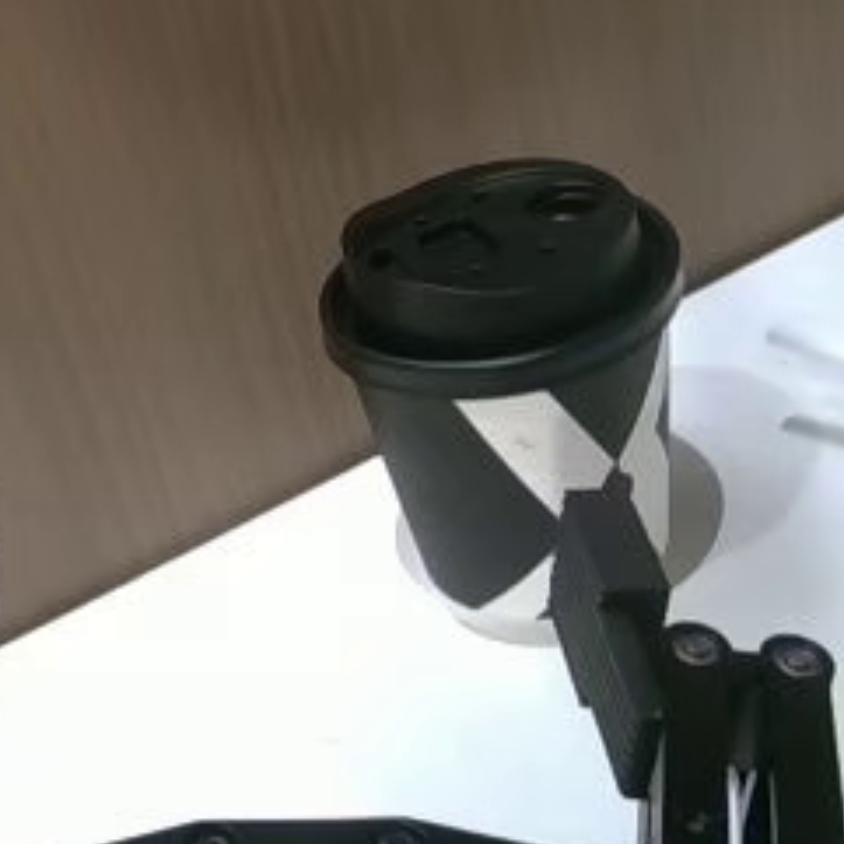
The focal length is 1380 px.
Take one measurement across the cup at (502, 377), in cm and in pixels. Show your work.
Actual size ≈ 12.5 cm
Opposite edges: (502, 162), (502, 639)
Size in pixels = 639 - 162 = 477 px
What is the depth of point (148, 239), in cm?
40.1
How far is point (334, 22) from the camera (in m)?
0.404
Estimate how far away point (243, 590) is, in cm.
41.3
